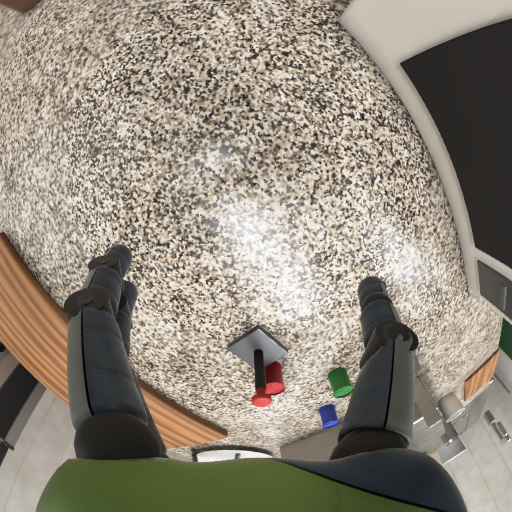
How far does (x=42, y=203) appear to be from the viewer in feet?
0.83

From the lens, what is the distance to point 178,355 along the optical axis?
14.73 inches

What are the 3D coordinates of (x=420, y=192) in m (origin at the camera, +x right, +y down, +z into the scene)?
(0.244, -0.094, 0.275)

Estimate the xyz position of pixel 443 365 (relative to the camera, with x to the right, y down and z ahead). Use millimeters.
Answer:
(542, 317, 461)

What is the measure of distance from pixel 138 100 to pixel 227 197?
17.5cm

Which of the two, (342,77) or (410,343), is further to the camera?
(342,77)

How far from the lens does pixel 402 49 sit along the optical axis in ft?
0.47

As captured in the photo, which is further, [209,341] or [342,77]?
[209,341]

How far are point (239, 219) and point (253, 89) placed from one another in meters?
0.16

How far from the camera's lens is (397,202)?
0.28 m

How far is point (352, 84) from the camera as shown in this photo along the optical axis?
0.716ft

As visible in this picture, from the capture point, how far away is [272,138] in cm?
24.7

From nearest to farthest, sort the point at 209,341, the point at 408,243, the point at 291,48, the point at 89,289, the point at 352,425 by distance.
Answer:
1. the point at 352,425
2. the point at 89,289
3. the point at 291,48
4. the point at 408,243
5. the point at 209,341

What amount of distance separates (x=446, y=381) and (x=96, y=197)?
3.376ft

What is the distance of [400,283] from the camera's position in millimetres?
334

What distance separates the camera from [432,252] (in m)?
0.32

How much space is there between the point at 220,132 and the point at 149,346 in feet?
1.19

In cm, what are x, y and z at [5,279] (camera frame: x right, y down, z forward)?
(-52.2, 4.9, 27.6)

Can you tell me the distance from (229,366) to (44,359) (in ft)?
1.59

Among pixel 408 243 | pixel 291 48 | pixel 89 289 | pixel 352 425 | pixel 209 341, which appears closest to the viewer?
pixel 352 425

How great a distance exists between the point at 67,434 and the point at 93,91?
8.060 ft

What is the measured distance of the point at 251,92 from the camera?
0.22 m
